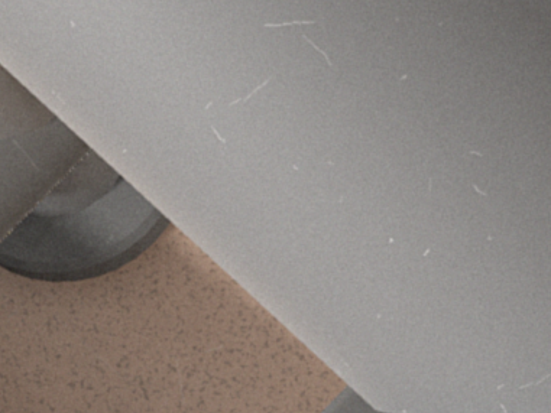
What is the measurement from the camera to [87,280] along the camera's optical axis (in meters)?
0.83

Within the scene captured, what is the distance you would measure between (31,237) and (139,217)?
0.05m

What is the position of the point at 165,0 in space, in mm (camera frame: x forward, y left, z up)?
(202, 13, 24)

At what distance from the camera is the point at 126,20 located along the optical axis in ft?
0.67

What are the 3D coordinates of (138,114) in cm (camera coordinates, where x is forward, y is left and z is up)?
(21.4, 1.7, 1.2)

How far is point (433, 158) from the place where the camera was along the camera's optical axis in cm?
21.1

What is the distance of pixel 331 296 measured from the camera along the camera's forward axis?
0.23 m

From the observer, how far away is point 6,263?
2.620 feet

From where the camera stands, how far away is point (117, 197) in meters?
0.80

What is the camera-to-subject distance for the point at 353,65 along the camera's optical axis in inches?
8.10

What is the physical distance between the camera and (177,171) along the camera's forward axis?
219mm

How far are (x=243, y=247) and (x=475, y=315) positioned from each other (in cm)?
3.2

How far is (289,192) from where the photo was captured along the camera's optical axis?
0.707 feet

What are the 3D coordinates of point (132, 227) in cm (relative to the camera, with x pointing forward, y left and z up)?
(79.6, 6.7, -1.0)
